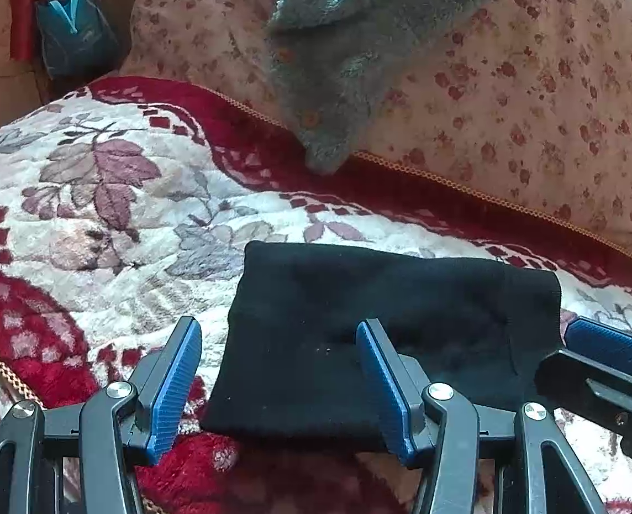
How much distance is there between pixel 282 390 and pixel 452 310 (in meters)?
0.120

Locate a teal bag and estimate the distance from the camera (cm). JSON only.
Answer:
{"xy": [72, 27], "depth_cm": 46.4}

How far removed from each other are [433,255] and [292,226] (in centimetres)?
16.5

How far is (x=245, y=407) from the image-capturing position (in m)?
0.156

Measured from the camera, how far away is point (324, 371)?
0.609 ft

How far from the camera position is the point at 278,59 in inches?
18.48

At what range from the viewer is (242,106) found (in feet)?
1.666

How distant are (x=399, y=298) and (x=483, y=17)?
48.4 cm

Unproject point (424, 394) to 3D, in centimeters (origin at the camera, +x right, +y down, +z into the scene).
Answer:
(2.8, 3.5, 7.9)

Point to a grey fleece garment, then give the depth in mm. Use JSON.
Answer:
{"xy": [370, 16], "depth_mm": 408}

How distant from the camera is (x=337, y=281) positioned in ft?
0.754

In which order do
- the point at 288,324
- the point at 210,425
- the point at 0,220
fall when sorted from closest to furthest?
the point at 210,425 → the point at 288,324 → the point at 0,220

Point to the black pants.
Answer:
(387, 320)

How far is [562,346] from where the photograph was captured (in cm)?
18.6

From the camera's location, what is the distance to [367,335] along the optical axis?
0.109m

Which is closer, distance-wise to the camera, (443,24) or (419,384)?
(419,384)

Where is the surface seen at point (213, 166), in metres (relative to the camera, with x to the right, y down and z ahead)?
(-0.143, -0.128, 0.452)

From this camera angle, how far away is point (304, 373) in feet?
0.597

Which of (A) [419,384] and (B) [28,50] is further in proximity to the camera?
(B) [28,50]

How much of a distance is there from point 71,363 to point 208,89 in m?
0.489
